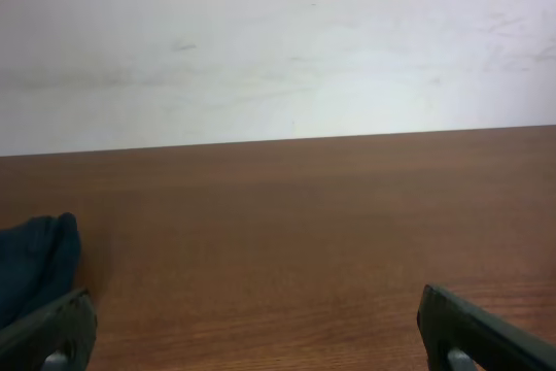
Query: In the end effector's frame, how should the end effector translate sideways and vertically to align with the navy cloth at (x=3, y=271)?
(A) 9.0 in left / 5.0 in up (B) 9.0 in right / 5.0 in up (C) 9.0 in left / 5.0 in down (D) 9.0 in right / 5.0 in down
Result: C
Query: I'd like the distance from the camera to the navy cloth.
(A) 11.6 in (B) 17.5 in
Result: A
